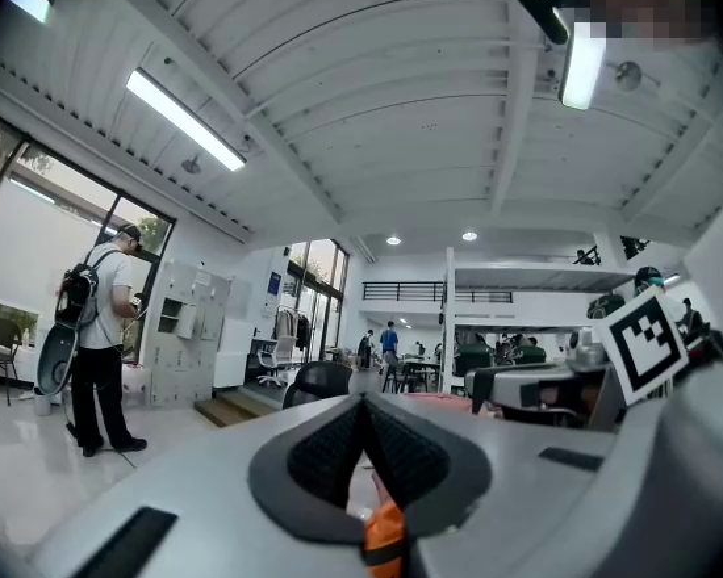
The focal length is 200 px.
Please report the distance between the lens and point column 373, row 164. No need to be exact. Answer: 6ft.
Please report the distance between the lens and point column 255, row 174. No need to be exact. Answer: 7ft.
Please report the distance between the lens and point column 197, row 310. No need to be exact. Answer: 7ft.
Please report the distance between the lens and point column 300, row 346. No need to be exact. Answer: 15ft.
